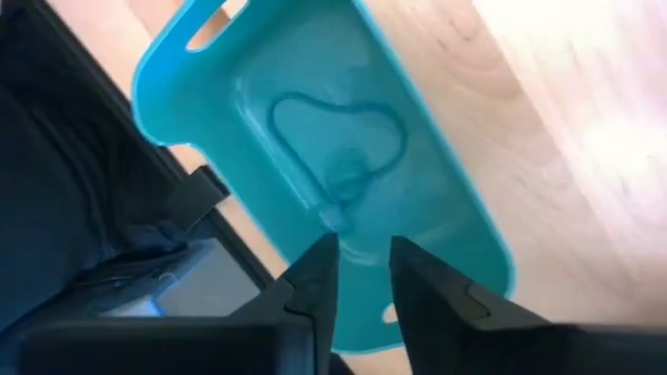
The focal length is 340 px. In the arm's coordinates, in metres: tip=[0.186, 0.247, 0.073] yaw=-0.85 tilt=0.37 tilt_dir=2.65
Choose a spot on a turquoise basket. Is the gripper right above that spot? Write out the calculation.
Turquoise basket: pixel (293, 102)
Spot straight below the gripper: (406, 162)
Error right in the image ≈ -0.060 m
Error up in the image ≈ 0.025 m
Image right, in the arm's axes = (cos(yaw), sin(yaw)) = (cos(-0.85), sin(-0.85)) = (0.660, -0.751)
Image up, in the arm's axes = (-sin(yaw), cos(yaw)) = (0.751, 0.660)
Move = error right · image right + error up · image up = -0.060 · (0.660, -0.751) + 0.025 · (0.751, 0.660) = (-0.021, 0.062) m
Target = tip + move = (0.186, 0.247) + (-0.021, 0.062) = (0.165, 0.309) m
Length of the move = √((-0.021)² + 0.062²) = 0.065 m
Lined up (within 0.02 m)? 0.065 ≥ 0.02, so no
